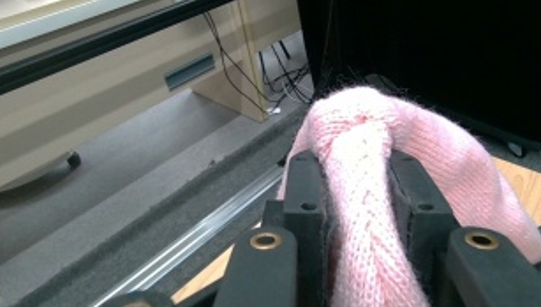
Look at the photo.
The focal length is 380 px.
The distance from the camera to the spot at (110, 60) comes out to 1.3 m.
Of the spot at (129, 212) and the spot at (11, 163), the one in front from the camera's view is the spot at (11, 163).
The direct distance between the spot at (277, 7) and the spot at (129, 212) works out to 1.0 m.
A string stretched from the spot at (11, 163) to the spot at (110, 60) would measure 0.4 m.
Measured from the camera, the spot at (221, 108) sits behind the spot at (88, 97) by 0.7 m.
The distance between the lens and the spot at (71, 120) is 1.2 m.
